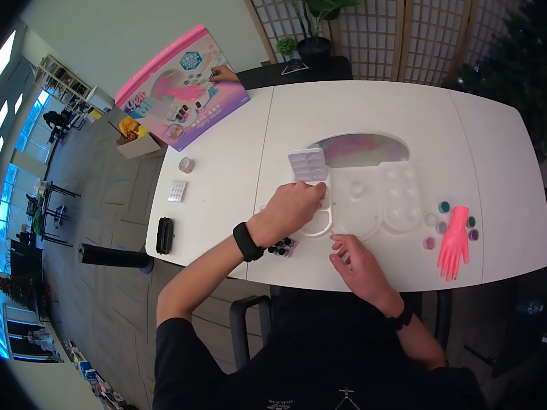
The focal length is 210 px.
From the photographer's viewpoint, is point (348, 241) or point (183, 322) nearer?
point (183, 322)

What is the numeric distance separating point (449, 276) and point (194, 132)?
846mm

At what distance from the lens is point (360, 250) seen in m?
0.34

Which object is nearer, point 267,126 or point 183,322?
point 183,322

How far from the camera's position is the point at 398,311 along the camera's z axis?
301mm

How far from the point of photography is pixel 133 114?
1.519ft

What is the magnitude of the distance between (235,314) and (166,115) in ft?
1.96

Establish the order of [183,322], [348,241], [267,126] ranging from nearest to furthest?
[183,322] → [348,241] → [267,126]

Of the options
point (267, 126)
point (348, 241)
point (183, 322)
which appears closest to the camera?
point (183, 322)

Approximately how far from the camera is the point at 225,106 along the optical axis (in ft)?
2.04

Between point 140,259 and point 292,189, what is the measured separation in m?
1.81

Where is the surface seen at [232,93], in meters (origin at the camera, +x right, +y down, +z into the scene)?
(-0.133, -0.350, 0.588)

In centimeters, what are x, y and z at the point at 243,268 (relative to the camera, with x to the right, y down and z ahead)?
(-7.3, 15.4, 49.4)

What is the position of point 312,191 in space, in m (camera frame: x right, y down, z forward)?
(0.067, -0.023, 0.360)

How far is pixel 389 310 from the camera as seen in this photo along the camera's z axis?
0.996ft

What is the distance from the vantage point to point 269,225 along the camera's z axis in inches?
12.98

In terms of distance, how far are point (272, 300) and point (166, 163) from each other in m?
0.62

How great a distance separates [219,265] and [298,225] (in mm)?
144

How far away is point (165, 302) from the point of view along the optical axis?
0.992ft

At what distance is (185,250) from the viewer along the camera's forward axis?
0.56 metres

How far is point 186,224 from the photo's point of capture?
1.935 feet

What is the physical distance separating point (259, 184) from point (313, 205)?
22.0 cm
